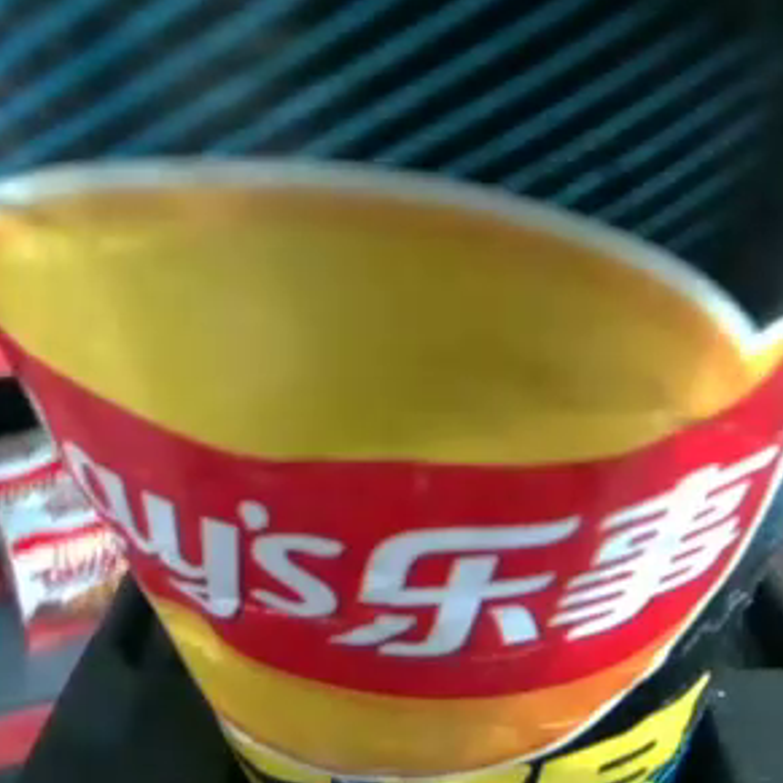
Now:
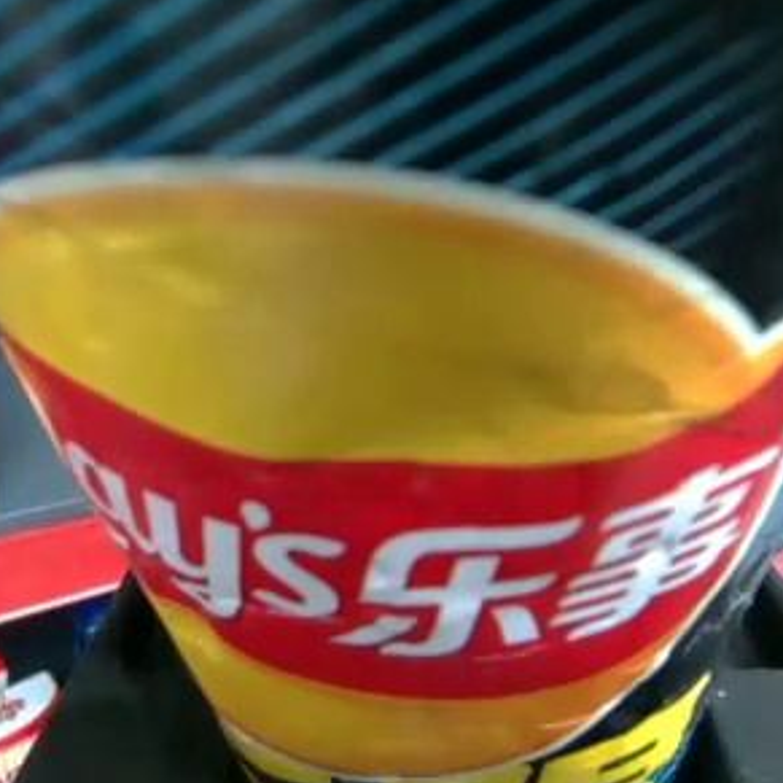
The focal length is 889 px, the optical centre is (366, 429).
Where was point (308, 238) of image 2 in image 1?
moved
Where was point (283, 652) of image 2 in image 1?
on the gripper
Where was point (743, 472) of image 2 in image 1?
on the gripper
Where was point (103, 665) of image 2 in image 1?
on the gripper
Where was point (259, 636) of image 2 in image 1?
on the gripper
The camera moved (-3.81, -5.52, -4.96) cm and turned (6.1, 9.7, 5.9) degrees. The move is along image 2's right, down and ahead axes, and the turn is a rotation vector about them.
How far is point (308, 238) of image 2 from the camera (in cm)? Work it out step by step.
Match in image 1: it moved, so can't triangulate
Estimated depth ≈ 3.8 cm
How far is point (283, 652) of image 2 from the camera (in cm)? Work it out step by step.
Match in image 1: it moves with the camera, so can't triangulate
Estimated depth ≈ 5.9 cm
